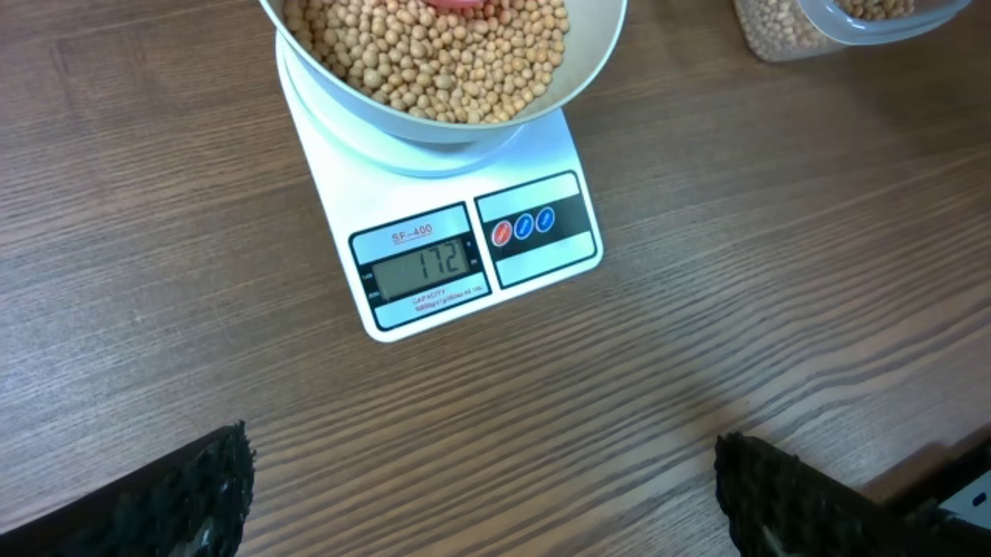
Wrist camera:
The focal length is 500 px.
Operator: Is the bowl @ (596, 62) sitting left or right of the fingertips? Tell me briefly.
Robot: Hmm, right.
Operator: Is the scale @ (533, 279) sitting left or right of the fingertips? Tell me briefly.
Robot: Hmm, right.
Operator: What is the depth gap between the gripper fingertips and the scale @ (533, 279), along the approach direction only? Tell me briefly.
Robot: About 20.0 cm along the axis.
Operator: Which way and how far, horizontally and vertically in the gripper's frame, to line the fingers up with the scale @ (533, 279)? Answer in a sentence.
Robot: The in-plane displacement from the gripper axis to the scale @ (533, 279) amounts to 2.1 cm right and 6.0 cm down.
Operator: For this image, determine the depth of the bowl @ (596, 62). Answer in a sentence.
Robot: The camera is 22.6 cm from the bowl @ (596, 62).
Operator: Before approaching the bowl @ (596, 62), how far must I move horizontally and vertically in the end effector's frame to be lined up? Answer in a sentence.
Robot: To center the bowl @ (596, 62) on the tool axis, the gripper moves 4.5 cm right and 6.1 cm up.
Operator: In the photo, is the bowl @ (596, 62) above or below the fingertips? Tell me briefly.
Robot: In the photo, the bowl @ (596, 62) is above the fingertips.
